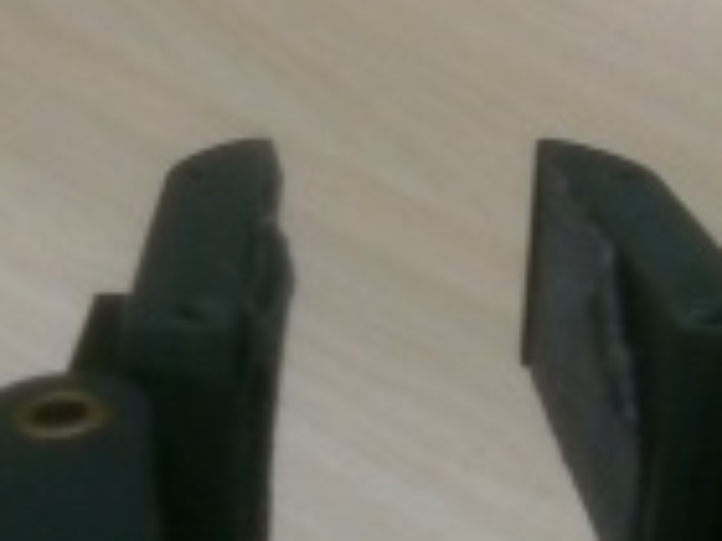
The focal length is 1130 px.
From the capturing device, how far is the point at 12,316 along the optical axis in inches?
11.42

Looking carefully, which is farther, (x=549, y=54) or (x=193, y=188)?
(x=549, y=54)

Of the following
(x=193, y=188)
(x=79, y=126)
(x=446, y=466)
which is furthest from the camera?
(x=79, y=126)

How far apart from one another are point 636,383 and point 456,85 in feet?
0.783

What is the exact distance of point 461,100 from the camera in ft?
1.023

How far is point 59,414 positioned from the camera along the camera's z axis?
0.228ft

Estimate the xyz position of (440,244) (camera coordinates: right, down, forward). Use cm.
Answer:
(2.0, -0.7, 29.5)

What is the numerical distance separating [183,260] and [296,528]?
19.8 centimetres

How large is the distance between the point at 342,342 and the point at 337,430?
2.2 centimetres

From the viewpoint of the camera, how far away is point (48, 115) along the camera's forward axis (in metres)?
0.312

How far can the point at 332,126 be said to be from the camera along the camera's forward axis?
1.016 ft

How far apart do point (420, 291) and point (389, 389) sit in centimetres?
2.7

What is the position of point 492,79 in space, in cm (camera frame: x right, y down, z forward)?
(3.7, -5.4, 31.4)

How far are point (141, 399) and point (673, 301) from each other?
0.036m

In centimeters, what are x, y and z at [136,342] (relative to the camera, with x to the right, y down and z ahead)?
(-1.5, 0.5, 7.3)

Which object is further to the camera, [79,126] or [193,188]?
[79,126]

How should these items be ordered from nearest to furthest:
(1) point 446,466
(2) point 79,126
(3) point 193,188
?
(3) point 193,188 < (1) point 446,466 < (2) point 79,126

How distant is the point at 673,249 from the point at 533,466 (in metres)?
0.195

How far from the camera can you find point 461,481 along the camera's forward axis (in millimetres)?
273

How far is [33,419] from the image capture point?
0.224 feet

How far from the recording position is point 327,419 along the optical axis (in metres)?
0.279

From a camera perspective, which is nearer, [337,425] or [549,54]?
[337,425]

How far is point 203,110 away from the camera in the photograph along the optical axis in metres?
0.312
